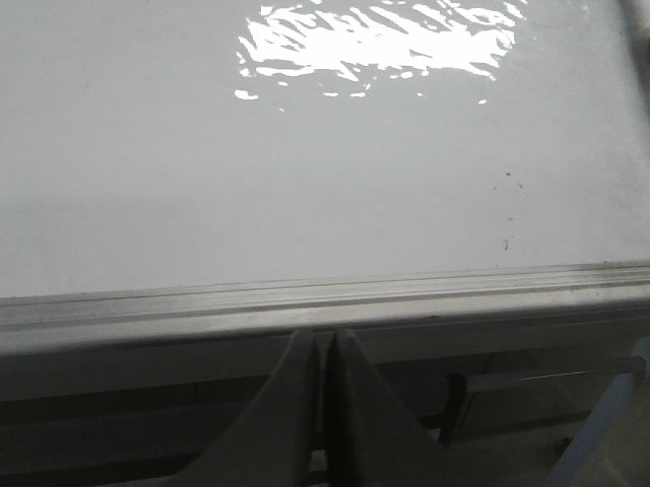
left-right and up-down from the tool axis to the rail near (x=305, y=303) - 0.7 centimeters to the left, 2.6 centimeters down
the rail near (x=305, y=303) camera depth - 19.5 centimeters
